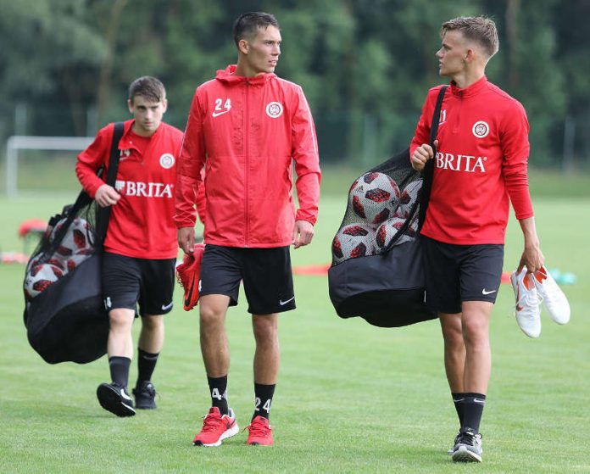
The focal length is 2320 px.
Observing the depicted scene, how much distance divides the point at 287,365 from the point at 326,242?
76.7ft

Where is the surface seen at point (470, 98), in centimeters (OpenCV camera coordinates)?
(85, -67, 1127)

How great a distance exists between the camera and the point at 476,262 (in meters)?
11.2

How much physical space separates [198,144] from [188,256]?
703 millimetres

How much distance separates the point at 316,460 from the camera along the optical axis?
11.0 m

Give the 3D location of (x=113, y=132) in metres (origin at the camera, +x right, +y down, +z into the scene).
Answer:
(-1.13, -0.65, 14.34)

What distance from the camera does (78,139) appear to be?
7906 centimetres

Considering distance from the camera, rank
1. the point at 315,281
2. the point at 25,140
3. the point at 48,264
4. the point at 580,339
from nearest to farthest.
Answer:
the point at 48,264 → the point at 580,339 → the point at 315,281 → the point at 25,140

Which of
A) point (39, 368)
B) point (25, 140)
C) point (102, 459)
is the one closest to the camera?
point (102, 459)

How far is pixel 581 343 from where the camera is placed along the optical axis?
20172 millimetres

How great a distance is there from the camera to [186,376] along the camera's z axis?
16.8 metres

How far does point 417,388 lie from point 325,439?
3.72 meters

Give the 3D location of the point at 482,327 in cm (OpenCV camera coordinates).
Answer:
(90, 44, 1112)

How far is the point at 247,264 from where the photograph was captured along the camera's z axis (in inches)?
474

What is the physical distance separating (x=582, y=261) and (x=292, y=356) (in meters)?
17.3

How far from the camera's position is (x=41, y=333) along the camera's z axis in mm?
13805

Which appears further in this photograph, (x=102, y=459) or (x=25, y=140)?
(x=25, y=140)

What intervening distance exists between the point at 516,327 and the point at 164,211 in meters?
8.54

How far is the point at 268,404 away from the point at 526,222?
6.12ft

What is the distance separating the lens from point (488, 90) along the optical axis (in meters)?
11.2

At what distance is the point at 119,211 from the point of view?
14.2 metres

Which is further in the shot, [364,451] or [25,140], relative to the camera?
[25,140]
